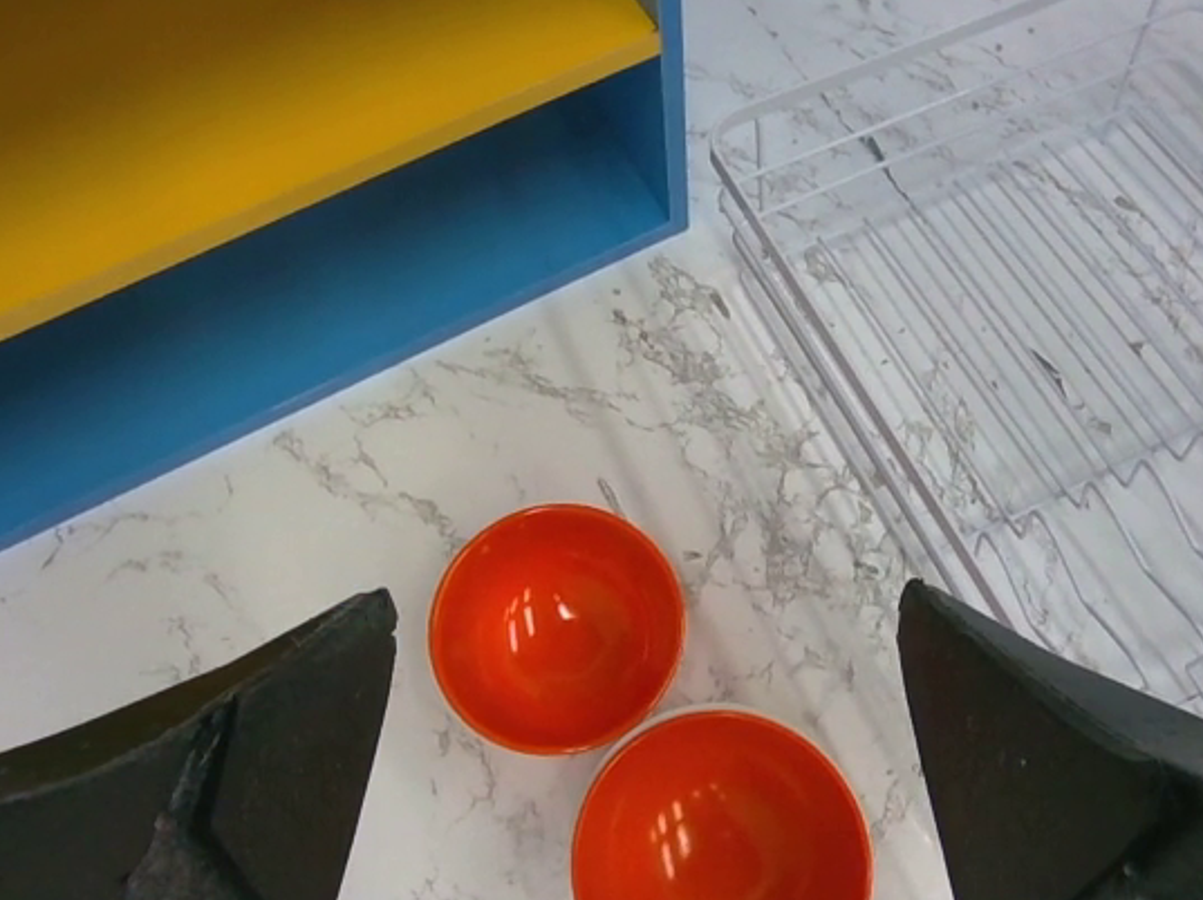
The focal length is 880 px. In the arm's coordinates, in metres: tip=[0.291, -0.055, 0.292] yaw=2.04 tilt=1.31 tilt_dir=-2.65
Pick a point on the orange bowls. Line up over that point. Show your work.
Orange bowls: at (558, 630)
Spot straight below the gripper: (698, 783)
Error right in the image ~ -0.064 m
Error up in the image ~ 0.072 m
Image right, in the arm's axes = (cos(yaw), sin(yaw)) = (cos(2.04), sin(2.04)) = (-0.452, 0.892)
Image up, in the arm's axes = (-sin(yaw), cos(yaw)) = (-0.892, -0.452)
Move = error right * image right + error up * image up = -0.064 * (-0.452, 0.892) + 0.072 * (-0.892, -0.452) = (-0.035, -0.090) m
New position = tip + move = (0.291, -0.055) + (-0.035, -0.090) = (0.256, -0.145) m
Length of the move = sqrt((-0.035)**2 + (-0.090)**2) = 0.097 m
Lined up before the move (within 0.02 m)? 0.097 >= 0.02, so no
